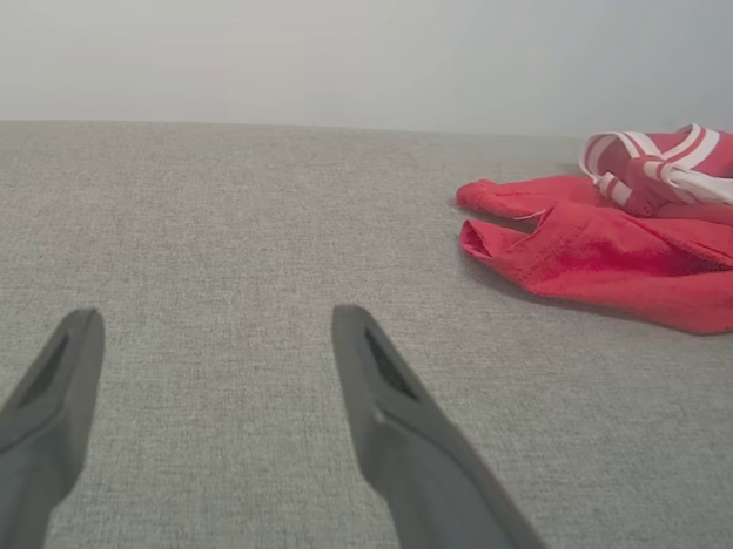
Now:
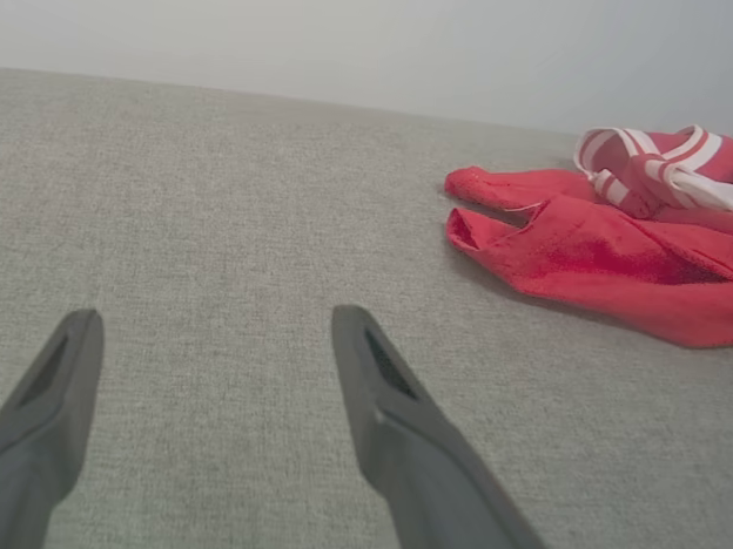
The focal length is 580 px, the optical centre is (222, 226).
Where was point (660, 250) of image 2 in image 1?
[663, 245]
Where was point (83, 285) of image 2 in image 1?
[132, 315]
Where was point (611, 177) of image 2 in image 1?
[614, 179]
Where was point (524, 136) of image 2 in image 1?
[532, 146]
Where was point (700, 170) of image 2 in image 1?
[697, 167]
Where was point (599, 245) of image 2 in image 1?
[604, 245]
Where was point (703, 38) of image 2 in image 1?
[703, 34]
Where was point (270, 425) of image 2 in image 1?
[311, 428]
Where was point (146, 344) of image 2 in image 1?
[193, 363]
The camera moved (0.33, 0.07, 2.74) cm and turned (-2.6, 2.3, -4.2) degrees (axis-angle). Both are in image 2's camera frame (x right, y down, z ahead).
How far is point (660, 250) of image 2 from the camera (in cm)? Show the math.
Same point in image 1: (663, 245)
Lens distortion: too large to triangulate
Depth ≈ 26.3 cm
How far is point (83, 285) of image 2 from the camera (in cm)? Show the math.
Same point in image 1: (132, 315)
Lens distortion: small
Without the rotation = (132, 315) rotated by (2.6, -2.3, 4.2) degrees = (103, 281)
Shift in x = 103 - 83 = 20 px
Pixels from centre = 103 - 222 = -119 px
Depth = (focal length * move right - pixels from centre * move ahead) / shift = (580 * 0.33 - (-119) * 2.74) / 20 = (191.4 - (-326.06)) / 20 = 517.46 / 20 = 25.9 cm
